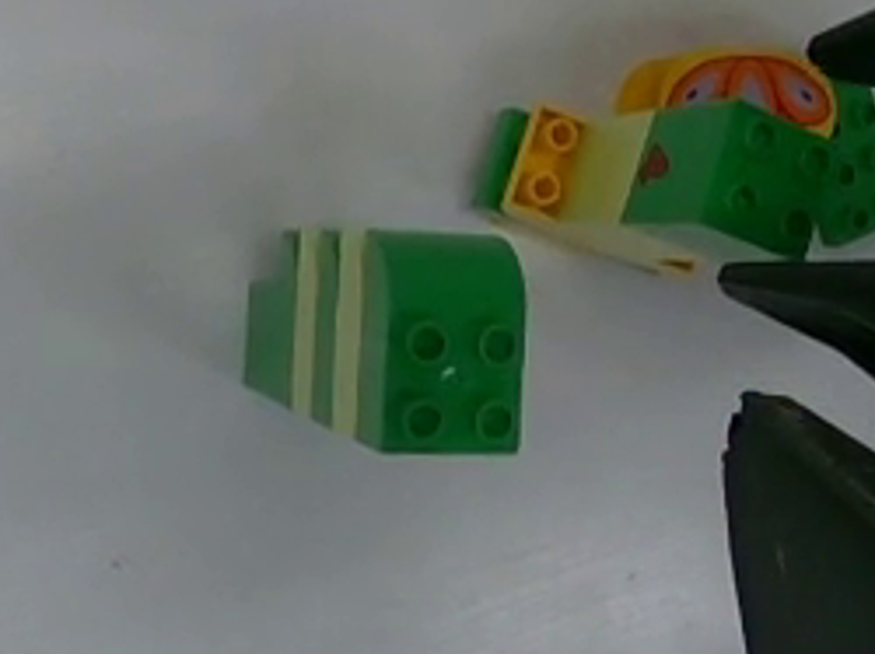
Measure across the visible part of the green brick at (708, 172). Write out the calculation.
Actual size ≈ 4.5 cm
Endpoints: (647, 152), (819, 209)
Apparent size = √((819 - 647)² + (209 - 152)²) = 181 px
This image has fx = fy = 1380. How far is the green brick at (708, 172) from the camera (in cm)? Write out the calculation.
Distance from the camera = focal length · actual size / apparent size = 1380 · 4.5 / 181 = 34.3 cm
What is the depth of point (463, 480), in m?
0.436
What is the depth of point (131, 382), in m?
0.402
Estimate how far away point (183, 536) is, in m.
0.408
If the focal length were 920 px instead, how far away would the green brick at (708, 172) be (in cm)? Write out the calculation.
Distance from the camera = focal length · actual size / apparent size = 920 · 4.5 / 181 = 22.9 cm
